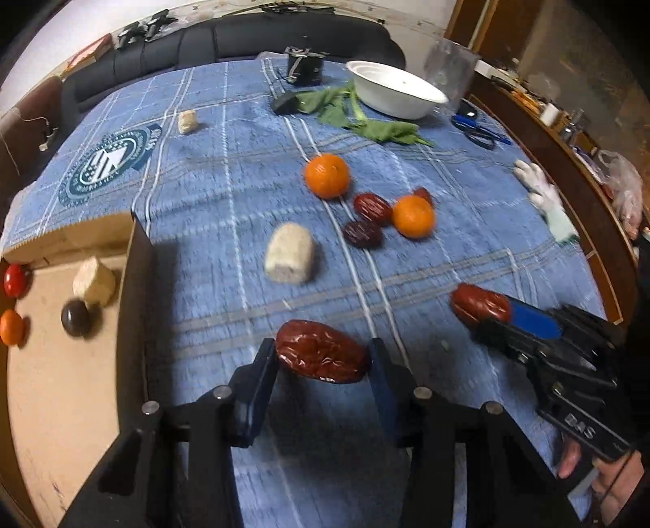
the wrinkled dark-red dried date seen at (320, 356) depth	0.103 m
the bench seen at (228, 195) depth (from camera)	0.172 m
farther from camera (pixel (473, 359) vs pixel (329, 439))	pixel (473, 359)
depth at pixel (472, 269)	0.177 m
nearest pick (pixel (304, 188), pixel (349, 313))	pixel (349, 313)
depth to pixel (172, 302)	0.132 m
